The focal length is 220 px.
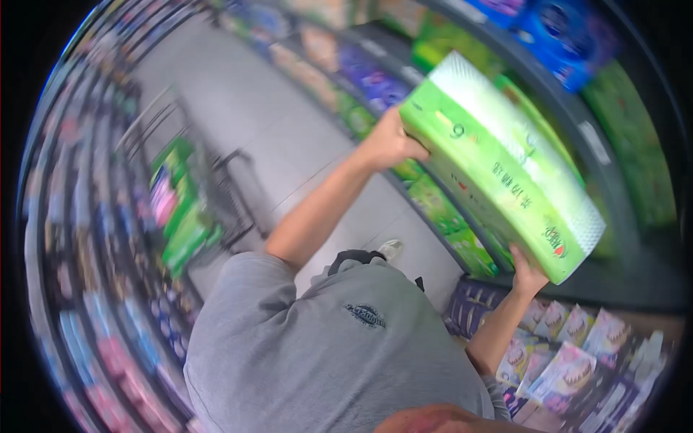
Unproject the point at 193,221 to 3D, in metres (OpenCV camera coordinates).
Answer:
(-0.645, -0.020, 0.712)

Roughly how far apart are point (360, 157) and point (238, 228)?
0.898 m

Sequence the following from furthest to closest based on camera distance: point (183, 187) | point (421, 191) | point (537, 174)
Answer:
point (421, 191)
point (183, 187)
point (537, 174)

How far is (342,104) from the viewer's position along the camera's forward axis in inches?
50.02

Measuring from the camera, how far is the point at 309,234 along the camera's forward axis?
317 millimetres

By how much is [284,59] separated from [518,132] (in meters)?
1.762

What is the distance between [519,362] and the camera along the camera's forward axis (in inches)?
18.46

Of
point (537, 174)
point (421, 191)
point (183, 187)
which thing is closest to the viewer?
point (537, 174)

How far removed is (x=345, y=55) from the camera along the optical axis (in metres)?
0.861

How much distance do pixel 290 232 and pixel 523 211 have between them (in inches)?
11.65

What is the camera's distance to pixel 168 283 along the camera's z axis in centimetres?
108.0

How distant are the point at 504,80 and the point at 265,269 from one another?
0.651 m

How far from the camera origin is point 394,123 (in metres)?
0.251

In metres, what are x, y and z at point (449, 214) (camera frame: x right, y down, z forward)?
(0.478, -0.065, 1.079)

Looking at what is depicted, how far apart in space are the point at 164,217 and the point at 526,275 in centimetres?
124.6

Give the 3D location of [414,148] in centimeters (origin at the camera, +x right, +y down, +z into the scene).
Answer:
(6.7, -9.1, 24.3)

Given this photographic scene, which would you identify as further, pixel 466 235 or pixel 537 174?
pixel 466 235

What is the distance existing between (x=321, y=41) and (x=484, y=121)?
1.175 meters

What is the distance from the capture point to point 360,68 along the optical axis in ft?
2.859

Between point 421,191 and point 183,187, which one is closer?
point 183,187

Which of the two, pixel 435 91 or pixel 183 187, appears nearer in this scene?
pixel 435 91

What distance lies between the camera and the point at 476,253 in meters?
1.051

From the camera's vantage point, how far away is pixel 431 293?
155.2 centimetres
